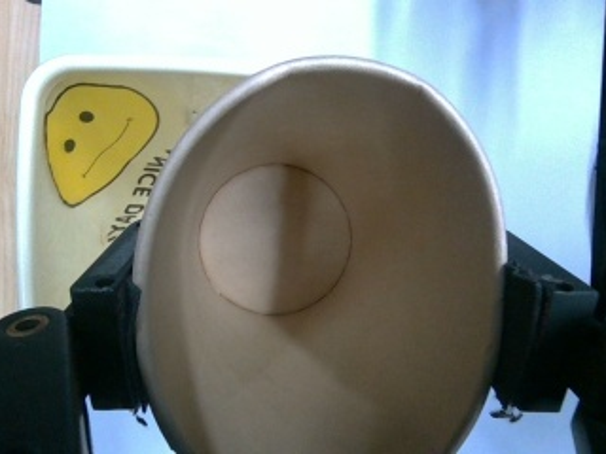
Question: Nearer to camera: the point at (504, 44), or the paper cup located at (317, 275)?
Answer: The paper cup located at (317, 275).

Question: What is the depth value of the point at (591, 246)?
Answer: Approx. 39.2 cm.

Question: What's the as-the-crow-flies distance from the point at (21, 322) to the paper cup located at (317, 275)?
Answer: Approx. 9.1 cm.

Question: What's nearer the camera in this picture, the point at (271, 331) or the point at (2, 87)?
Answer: The point at (271, 331).

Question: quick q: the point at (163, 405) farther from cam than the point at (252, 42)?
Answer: No.

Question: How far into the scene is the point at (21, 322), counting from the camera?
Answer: Approx. 6.4 cm.

